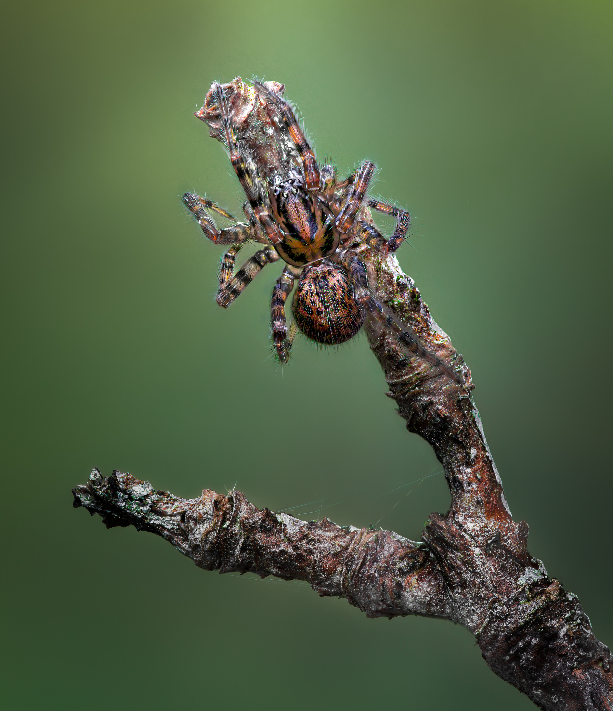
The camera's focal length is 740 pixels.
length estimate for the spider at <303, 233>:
23 mm
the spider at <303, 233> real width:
12 mm
